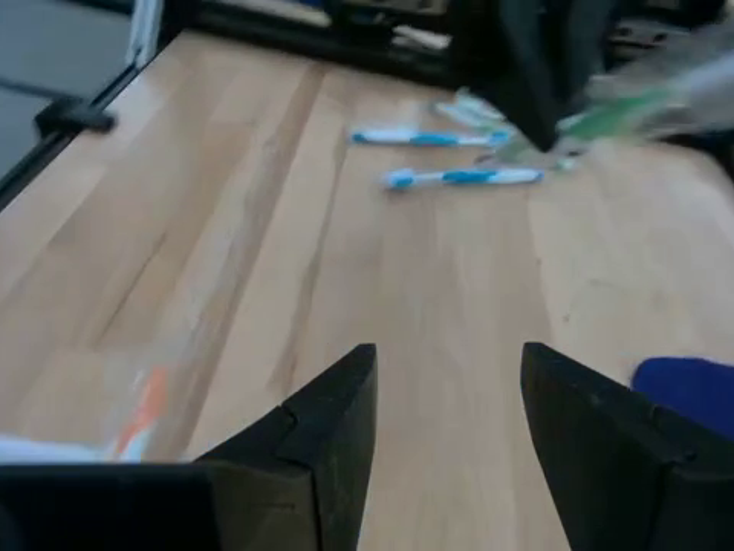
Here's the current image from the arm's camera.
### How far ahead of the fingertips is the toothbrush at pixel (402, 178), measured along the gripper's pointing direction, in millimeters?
383 millimeters

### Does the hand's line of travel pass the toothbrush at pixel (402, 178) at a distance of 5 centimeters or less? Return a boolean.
true

